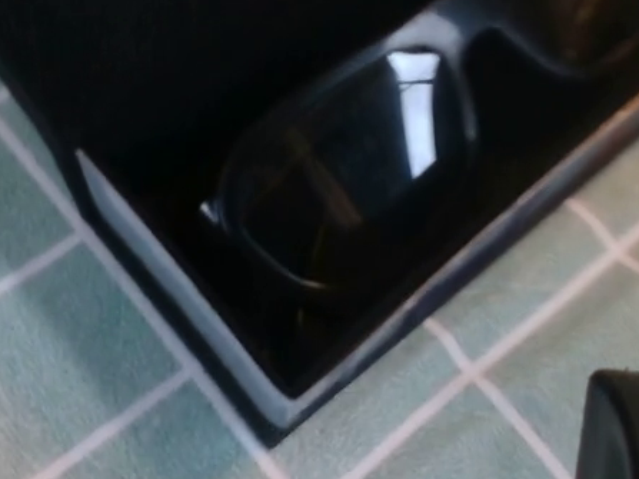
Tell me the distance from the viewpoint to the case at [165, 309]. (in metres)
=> The camera is 0.180 metres from the case at [165, 309].
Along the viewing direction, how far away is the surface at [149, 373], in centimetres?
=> Maybe 17.5 centimetres.
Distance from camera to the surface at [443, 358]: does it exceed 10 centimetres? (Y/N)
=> Y
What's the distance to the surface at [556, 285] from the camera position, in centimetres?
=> Approximately 18.7 centimetres.
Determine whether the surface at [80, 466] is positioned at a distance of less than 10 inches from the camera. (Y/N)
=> Y
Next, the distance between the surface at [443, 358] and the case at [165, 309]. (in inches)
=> Just about 2.3 inches.
